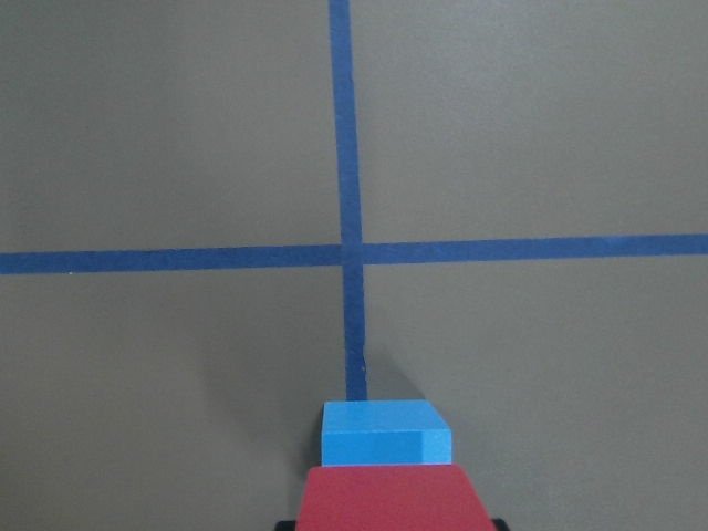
depth order the blue block seen at x=386, y=430 vs the red block seen at x=384, y=498 - farther:
blue block
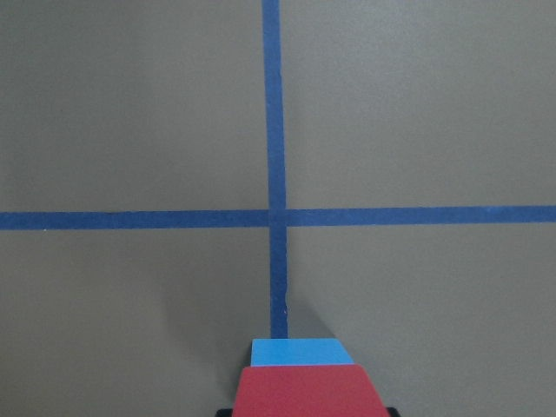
depth order the spot at pixel x=545, y=164 vs the red block seen at x=305, y=391 - farther:
spot at pixel x=545, y=164
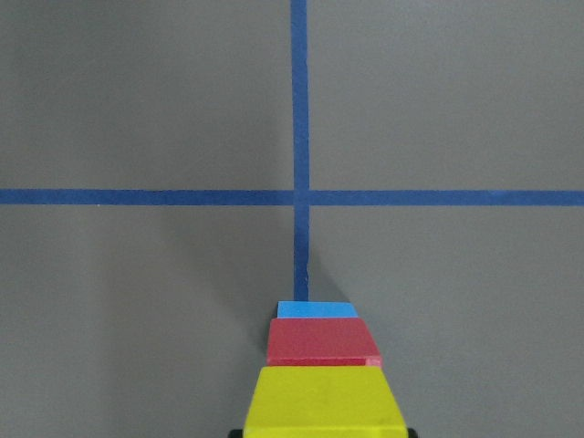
depth order the yellow block seen at x=324, y=401 vs the spot at pixel x=367, y=346 - farther:
spot at pixel x=367, y=346
